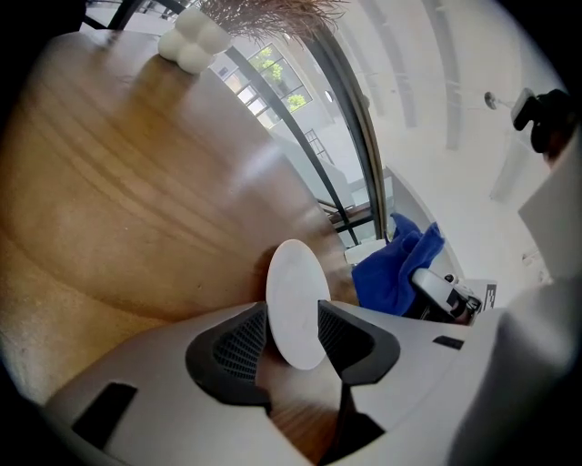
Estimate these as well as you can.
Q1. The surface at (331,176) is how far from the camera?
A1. Approximately 207.4 cm.

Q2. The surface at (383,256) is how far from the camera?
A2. Approximately 16.0 cm.

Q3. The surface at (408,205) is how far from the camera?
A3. Approximately 256.1 cm.

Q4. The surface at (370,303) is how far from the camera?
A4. Approximately 15.7 cm.

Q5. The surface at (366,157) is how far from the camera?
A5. Approximately 42.4 cm.

